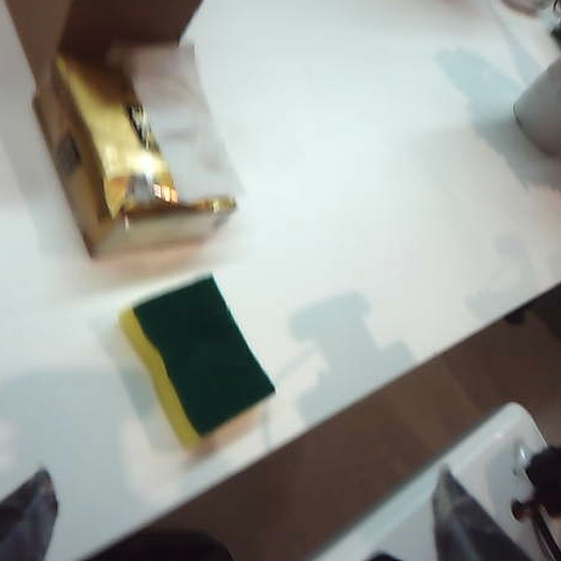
Input: Of the two, the sponge and the potted plant, which one is farther back? Answer in a sentence.
Output: For the sponge versus the potted plant, the deeper object is the potted plant.
Input: is the sponge thinner than 4 centimeters across
Yes or no?
Output: No
Input: The sponge at (200, 357) from the potted plant at (560, 97), distance? (Unit: centimeters) Answer in a sentence.
Output: In the real scene, the sponge and the potted plant are separated by 75.5 centimeters, point to point.
